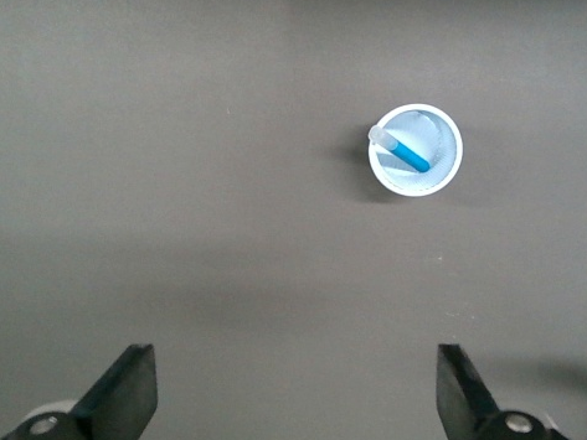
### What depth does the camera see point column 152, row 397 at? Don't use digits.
Six inches

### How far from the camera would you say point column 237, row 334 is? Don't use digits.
Twenty-five inches

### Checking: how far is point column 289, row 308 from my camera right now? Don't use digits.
Twenty-four inches

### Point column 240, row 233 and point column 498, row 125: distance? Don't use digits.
Thirteen inches

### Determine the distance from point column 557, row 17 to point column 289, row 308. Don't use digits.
Eighteen inches

